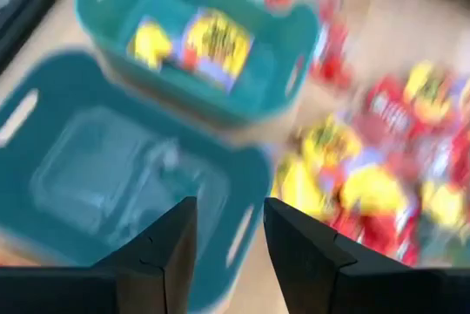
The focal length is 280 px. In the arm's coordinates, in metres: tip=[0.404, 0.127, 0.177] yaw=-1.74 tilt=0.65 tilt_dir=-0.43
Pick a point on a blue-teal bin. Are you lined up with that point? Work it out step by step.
Blue-teal bin: pixel (111, 174)
Spot straight below the gripper: (187, 228)
Error right in the picture ≈ -0.075 m
Error up in the picture ≈ 0.049 m
Picture right, in the arm's axes = (cos(yaw), sin(yaw)) = (cos(-1.74), sin(-1.74)) = (-0.168, -0.986)
Picture up, in the arm's axes = (-sin(yaw), cos(yaw)) = (0.986, -0.168)
Move = error right × picture right + error up × picture up = -0.075 × (-0.168, -0.986) + 0.049 × (0.986, -0.168) = (0.061, 0.066) m
Target = tip + move = (0.404, 0.127) + (0.061, 0.066) = (0.465, 0.193) m
Distance to move = √(0.061² + 0.066²) = 0.090 m
Lined up (within 0.02 m)? 0.090 ≥ 0.02, so no
